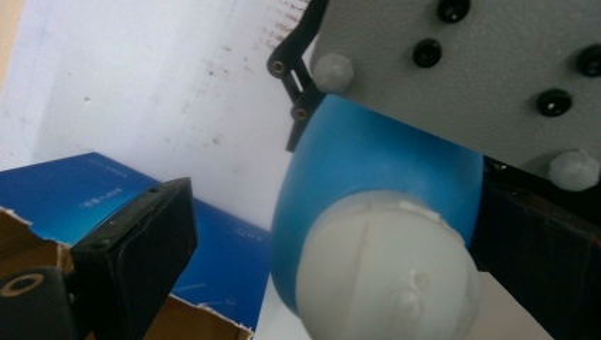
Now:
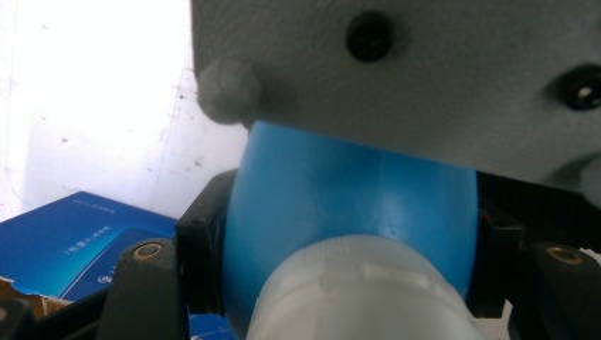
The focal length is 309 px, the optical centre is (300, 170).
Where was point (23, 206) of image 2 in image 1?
[32, 158]
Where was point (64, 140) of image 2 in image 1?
[86, 99]
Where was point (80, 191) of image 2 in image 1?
[92, 152]
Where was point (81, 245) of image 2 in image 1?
[95, 202]
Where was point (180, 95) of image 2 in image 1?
[210, 71]
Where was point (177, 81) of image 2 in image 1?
[209, 57]
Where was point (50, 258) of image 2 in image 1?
[66, 208]
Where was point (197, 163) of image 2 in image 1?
[216, 141]
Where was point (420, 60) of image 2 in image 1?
moved
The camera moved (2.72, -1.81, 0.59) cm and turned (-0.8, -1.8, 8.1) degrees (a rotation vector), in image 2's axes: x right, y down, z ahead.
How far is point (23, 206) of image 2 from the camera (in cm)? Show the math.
Same point in image 1: (32, 158)
Lens distortion: small
With the camera's turn undone = (32, 158) rotated by (0.8, 1.8, -8.1) degrees = (49, 190)
Shift in x = 49 - 23 = 26 px
Pixels from centre = 49 - 300 = -251 px
Depth = (focal length * move right - pixels from centre * move ahead) / shift = (309 * 2.72 - (-251) * 0.59) / 26 = (840.48 - (-148.09)) / 26 = 988.57 / 26 = 38.0 cm
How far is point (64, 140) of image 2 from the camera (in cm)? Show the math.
Same point in image 1: (86, 99)
Lens distortion: small
With the camera's turn undone = (86, 99) rotated by (0.8, 1.8, -8.1) degrees = (92, 126)
Shift in x = 92 - 64 = 28 px
Pixels from centre = 92 - 300 = -208 px
Depth = (focal length * move right - pixels from centre * move ahead) / shift = (309 * 2.72 - (-208) * 0.59) / 28 = (840.48 - (-122.72)) / 28 = 963.2 / 28 = 34.4 cm
